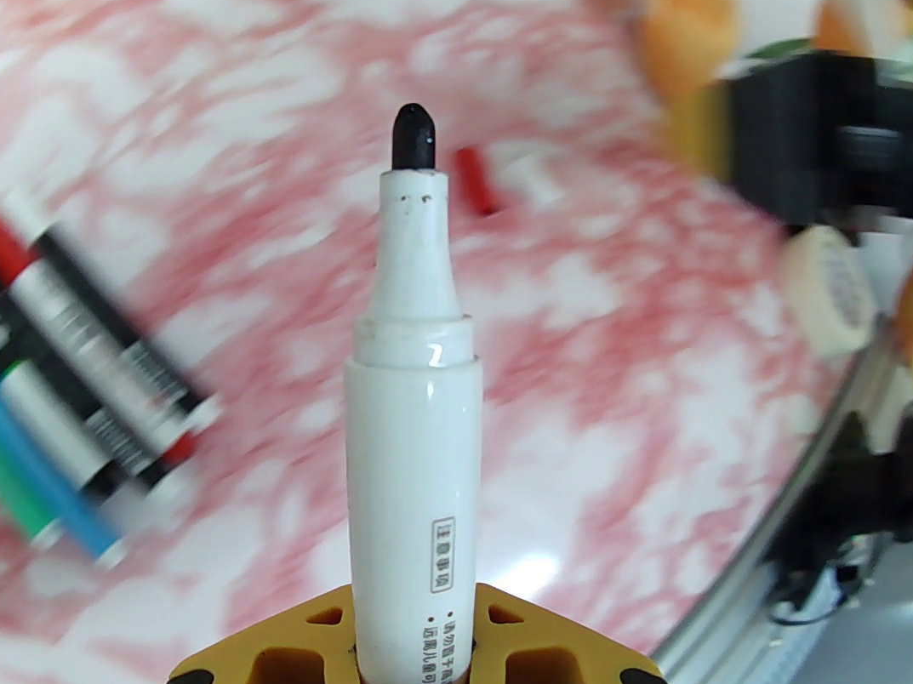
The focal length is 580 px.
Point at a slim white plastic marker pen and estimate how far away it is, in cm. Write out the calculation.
Pixel: (412, 370)
Edge pixels: (346, 430), (480, 430)
Size in pixels = 480 − 346 = 134 px
Actual size ≈ 1.4 cm
Depth = focal length × actual size / size in pixels = 580 × 1.4 / 134 = 6.1 cm
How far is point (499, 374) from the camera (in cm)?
28.0
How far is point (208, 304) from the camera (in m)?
0.241
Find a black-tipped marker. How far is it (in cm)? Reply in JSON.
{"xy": [415, 131], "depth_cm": 6.0}
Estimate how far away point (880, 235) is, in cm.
47.7
